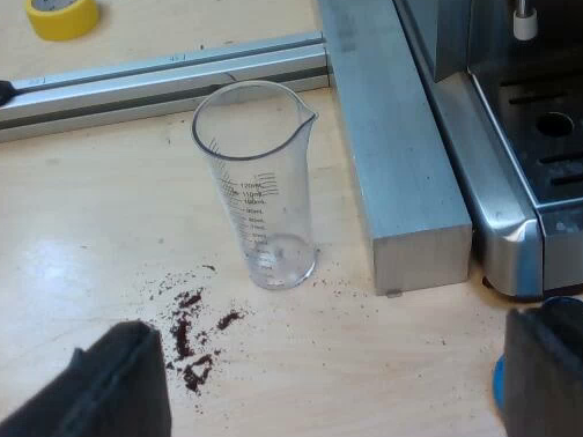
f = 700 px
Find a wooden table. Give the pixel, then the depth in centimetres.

(73, 230), 44.9 cm

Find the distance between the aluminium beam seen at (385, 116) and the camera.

Around 40.6 cm.

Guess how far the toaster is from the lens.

No toaster in this image.

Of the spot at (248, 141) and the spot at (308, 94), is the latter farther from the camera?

Yes.

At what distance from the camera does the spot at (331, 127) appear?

Around 48.1 cm.

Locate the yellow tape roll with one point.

(63, 8)

